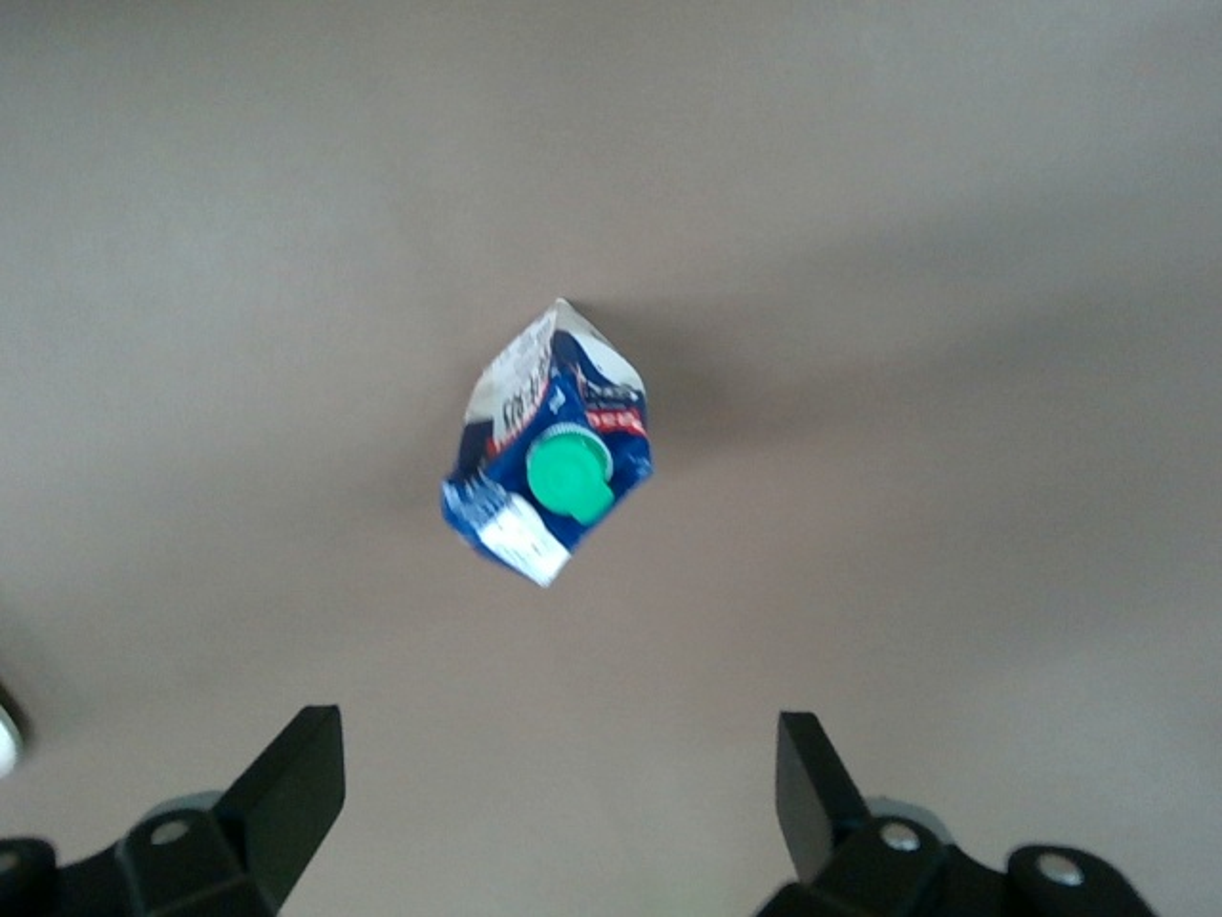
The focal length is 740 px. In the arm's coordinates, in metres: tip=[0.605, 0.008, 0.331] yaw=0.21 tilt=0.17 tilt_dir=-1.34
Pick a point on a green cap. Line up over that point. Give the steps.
Green cap: at (566, 459)
Spot straight below the gripper: (583, 513)
Offset right in the image ~ -0.007 m
Offset up in the image ~ 0.022 m
Image right, in the arm's axes = (cos(yaw), sin(yaw)) = (cos(0.21), sin(0.21)) = (0.978, 0.208)
Image up, in the arm's axes = (-sin(yaw), cos(yaw)) = (-0.208, 0.978)
Move = offset right * image right + offset up * image up = -0.007 * (0.978, 0.208) + 0.022 * (-0.208, 0.978) = (-0.011, 0.020) m
Goal = tip + move = (0.605, 0.008) + (-0.011, 0.020) = (0.594, 0.028) m
Length of the move = sqrt((-0.011)**2 + 0.020**2) = 0.023 m
Lined up already (within 0.02 m)? 0.023 >= 0.02, so no
